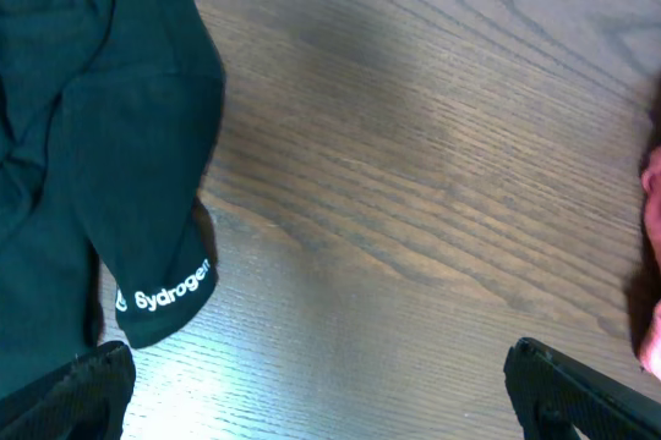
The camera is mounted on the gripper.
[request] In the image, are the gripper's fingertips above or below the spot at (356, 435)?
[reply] In the image, the gripper's fingertips are above the spot at (356, 435).
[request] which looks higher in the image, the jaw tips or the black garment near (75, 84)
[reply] The black garment near (75, 84) is higher in the image.
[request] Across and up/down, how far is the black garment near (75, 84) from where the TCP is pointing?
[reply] 5.8 inches left and 1.6 inches up, then it's aligned.
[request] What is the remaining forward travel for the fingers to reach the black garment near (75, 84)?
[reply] About 7.0 inches along the axis.
